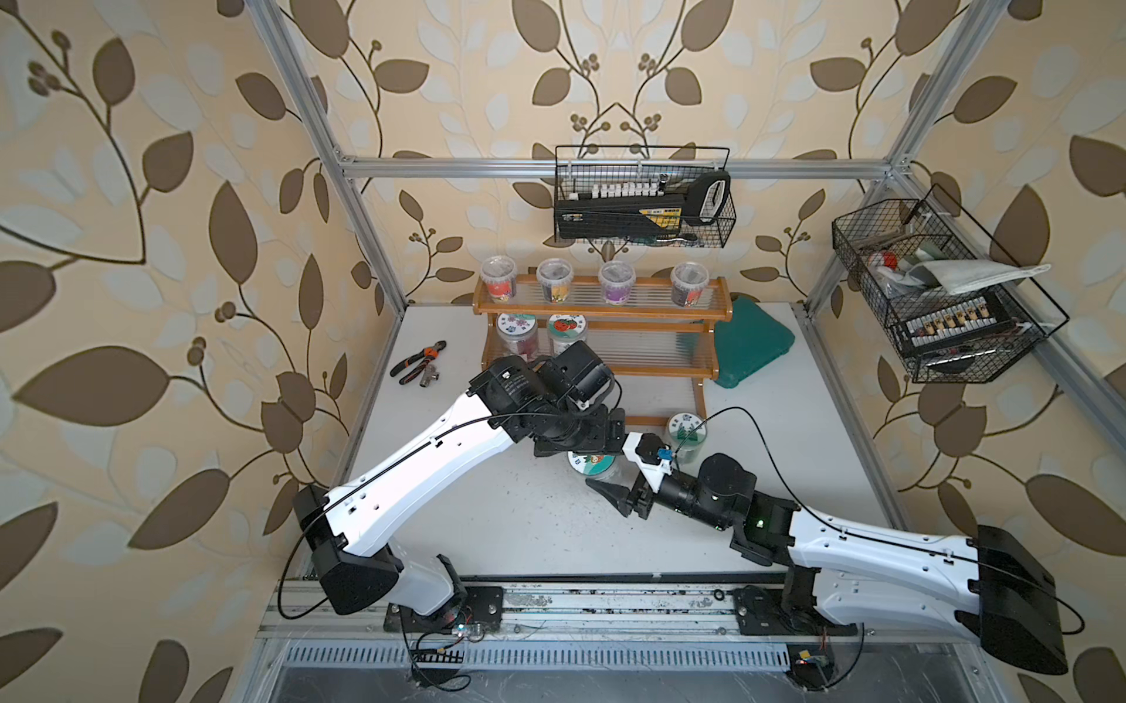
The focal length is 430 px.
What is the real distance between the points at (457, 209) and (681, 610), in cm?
96.6
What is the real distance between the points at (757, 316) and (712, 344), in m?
0.322
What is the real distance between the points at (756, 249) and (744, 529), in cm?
77.8
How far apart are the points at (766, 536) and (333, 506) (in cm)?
50.8
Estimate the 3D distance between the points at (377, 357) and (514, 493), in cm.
57.0
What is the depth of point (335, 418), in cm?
97.4
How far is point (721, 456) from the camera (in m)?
0.565
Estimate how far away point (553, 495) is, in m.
0.892
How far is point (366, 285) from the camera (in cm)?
111.3
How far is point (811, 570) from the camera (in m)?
0.659
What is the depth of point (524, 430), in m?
0.450
